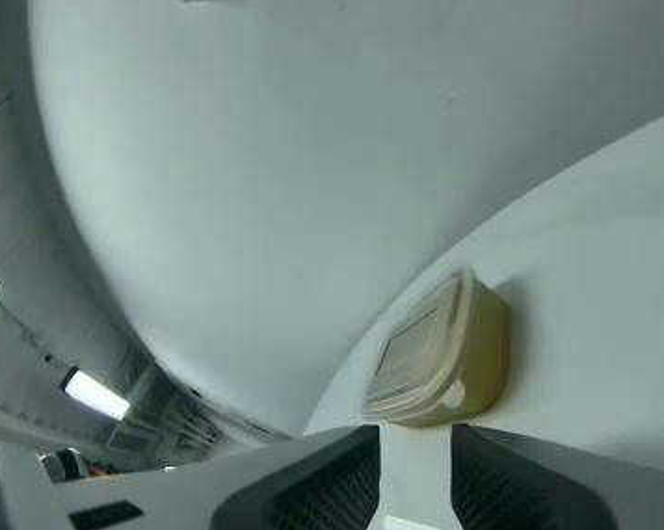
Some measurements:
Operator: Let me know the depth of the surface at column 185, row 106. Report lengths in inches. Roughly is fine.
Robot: About 20 in
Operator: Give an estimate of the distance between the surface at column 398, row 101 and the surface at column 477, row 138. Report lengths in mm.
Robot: About 115 mm
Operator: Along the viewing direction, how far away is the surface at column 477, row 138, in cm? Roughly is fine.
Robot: About 32 cm
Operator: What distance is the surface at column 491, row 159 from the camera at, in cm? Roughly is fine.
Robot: About 33 cm
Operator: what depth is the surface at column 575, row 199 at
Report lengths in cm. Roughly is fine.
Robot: About 18 cm
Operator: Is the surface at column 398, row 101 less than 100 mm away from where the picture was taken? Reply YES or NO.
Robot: NO
